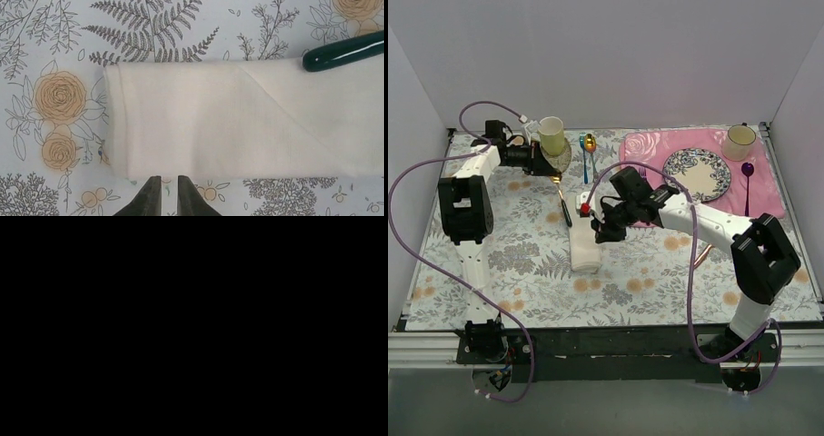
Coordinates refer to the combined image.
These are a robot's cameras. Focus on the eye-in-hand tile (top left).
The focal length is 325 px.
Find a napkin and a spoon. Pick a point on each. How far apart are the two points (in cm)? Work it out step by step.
Napkin: at (254, 117), depth ≈ 22.5 cm
Spoon: at (369, 41), depth ≈ 21.3 cm
Gap across the image ≈ 8.9 cm
Depth gap = 22.5 - 21.3 = 1.2 cm
Total distance = √(gap across the image² + depth gap²) = √(8.9² + 1.2²) = 9.0 cm
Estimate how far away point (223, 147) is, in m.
0.227
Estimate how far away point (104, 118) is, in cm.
24.4
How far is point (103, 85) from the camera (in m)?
0.244
